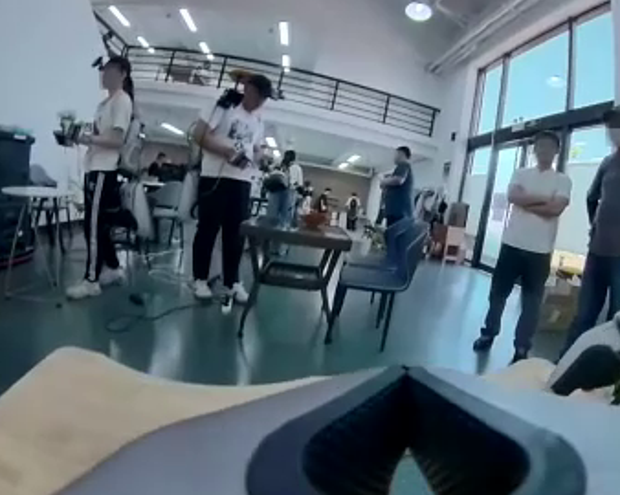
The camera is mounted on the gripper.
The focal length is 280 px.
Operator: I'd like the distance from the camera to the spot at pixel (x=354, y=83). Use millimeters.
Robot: About 5554 millimeters from the camera.
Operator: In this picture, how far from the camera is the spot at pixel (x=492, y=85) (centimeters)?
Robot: The depth is 417.8 centimeters.
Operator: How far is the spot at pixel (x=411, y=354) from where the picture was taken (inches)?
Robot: 63.2 inches or so.
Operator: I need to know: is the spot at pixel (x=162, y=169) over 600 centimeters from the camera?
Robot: no
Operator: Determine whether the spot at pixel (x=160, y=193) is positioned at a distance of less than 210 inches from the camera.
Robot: yes
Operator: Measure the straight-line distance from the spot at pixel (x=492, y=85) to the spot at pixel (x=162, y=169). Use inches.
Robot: Looks like 246.8 inches.
